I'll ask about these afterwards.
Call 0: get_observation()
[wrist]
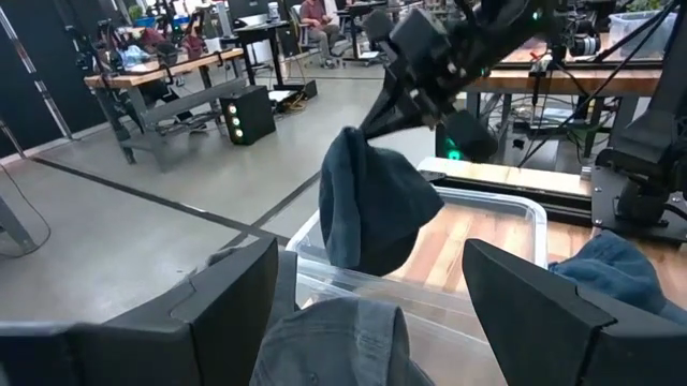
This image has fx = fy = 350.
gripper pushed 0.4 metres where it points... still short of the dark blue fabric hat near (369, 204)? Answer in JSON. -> {"estimate": false}
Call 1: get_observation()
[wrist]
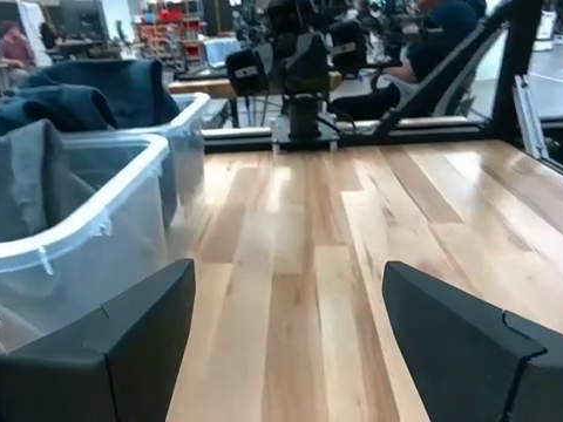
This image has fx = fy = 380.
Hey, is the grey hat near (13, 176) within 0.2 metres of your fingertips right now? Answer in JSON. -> {"estimate": false}
